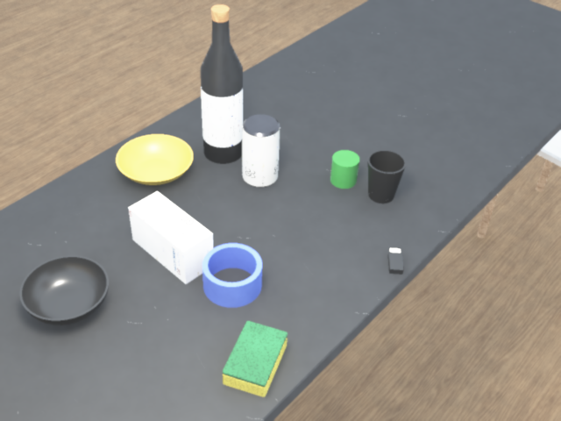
**Question:** Which one is closer to the lens, the bottle @ [222, 94] or the sponge @ [255, 359], in this image? Answer in a sentence.
**Answer:** Pretty sure it's the sponge.

**Question:** For the log: distance between the can @ [260, 150] and the bottle @ [222, 94]? Tell me briefly.
**Answer:** Somewhere around 0.12 metres.

**Question:** Range to the can @ [260, 150]? Answer in a sentence.
**Answer:** The camera is 1.29 metres from the can @ [260, 150].

**Question:** In the actual world, the sponge @ [255, 359] is how far from the cup @ [384, 181]? Answer in a sentence.
**Answer:** The distance is about 0.42 metres.

**Question:** How far from pixel [514, 356] is pixel [131, 157]? Tell me briefly.
**Answer:** roughly 1.39 metres

**Question:** Measure how far pixel [92, 308] and pixel [401, 254] are from each other. Tell me briefly.
**Answer:** Around 0.50 metres.

**Question:** What is the depth value of the cup @ [384, 181]? Answer in a sentence.
**Answer:** I'd estimate 1.29 metres.

